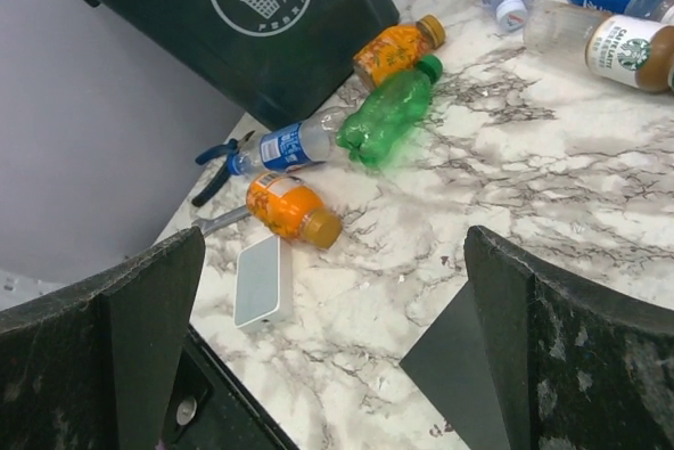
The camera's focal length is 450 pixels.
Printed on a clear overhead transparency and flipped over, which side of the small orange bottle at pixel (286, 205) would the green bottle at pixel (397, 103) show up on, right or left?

Left

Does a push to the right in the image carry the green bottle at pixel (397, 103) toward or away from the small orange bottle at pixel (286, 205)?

Away from

